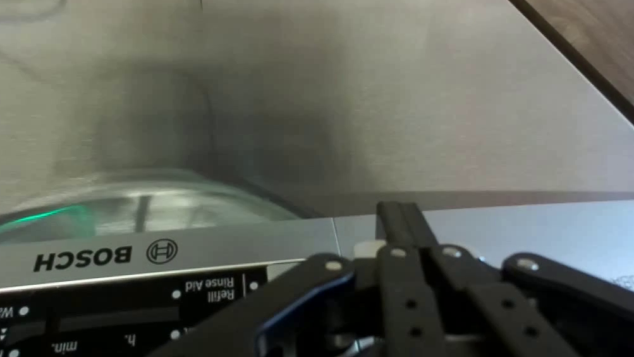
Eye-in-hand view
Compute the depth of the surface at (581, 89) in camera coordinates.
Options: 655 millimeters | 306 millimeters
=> 306 millimeters
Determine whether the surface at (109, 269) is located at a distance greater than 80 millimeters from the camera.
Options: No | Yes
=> Yes
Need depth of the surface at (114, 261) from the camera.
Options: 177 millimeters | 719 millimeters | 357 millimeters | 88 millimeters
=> 177 millimeters
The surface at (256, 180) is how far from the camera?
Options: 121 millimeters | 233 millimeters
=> 233 millimeters
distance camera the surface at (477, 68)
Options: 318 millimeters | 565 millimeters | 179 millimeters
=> 318 millimeters
